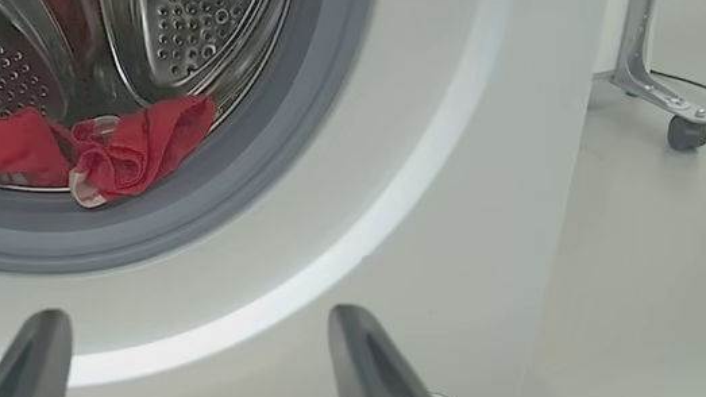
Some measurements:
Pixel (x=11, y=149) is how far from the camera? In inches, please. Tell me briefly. 14.7 inches from the camera.
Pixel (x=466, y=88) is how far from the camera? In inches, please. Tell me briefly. 15.5 inches from the camera.
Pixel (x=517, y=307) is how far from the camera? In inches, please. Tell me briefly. 19.5 inches from the camera.
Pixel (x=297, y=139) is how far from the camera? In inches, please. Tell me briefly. 14.6 inches from the camera.
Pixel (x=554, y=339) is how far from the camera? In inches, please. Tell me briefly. 30.3 inches from the camera.
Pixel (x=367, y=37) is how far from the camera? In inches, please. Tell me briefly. 14.4 inches from the camera.
